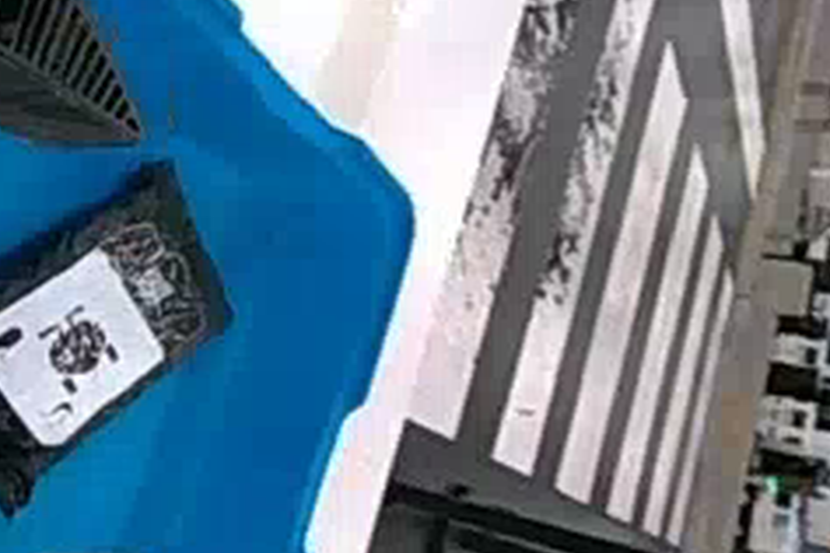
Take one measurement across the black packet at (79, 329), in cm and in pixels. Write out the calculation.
Actual size ≈ 7.4 cm
Opposite edges: (18, 255), (136, 398)
Size in pixels = √((136 - 18)² + (398 - 255)²) = 185 px
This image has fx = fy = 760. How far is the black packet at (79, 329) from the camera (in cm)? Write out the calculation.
Distance from the camera = focal length · actual size / size in pixels = 760 · 7.4 / 185 = 30.4 cm
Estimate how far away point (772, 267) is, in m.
6.663
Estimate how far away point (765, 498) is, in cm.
877.1
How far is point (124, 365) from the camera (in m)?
0.320
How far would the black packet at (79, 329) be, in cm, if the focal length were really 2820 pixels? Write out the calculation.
Distance from the camera = focal length · actual size / size in pixels = 2820 · 7.4 / 185 = 112.8 cm
